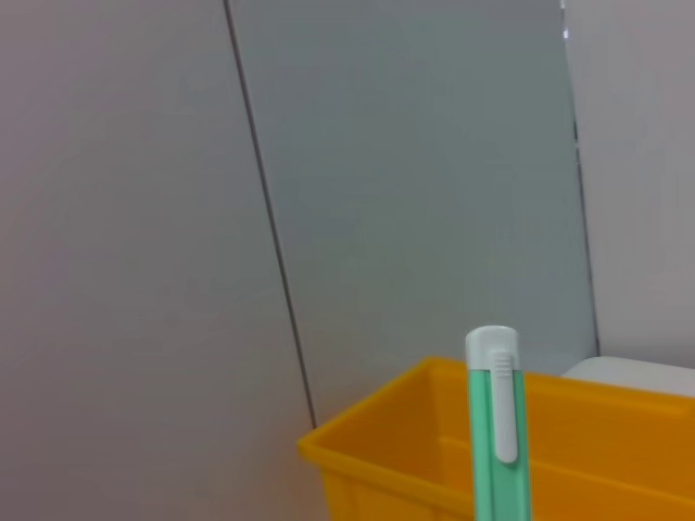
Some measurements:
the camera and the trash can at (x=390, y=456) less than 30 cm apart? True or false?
false

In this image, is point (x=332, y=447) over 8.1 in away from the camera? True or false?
true

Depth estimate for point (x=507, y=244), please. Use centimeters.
The depth is 63.1 cm.

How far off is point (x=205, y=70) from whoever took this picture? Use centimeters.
About 40.7 cm from the camera.

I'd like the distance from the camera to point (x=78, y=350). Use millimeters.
367 mm.

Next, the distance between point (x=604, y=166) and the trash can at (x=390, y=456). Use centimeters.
41.8 cm

